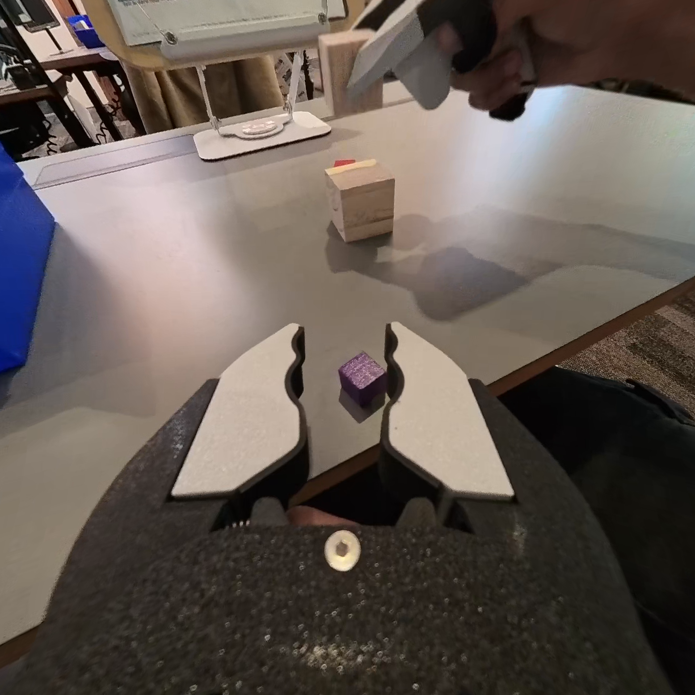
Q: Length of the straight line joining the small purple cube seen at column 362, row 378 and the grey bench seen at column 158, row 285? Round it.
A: About 0.22 m apart.
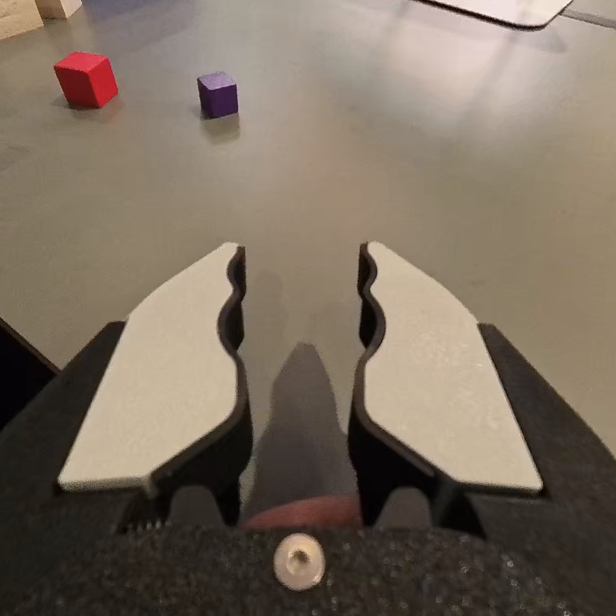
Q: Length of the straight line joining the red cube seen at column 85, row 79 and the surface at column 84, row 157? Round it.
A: About 0.06 m apart.
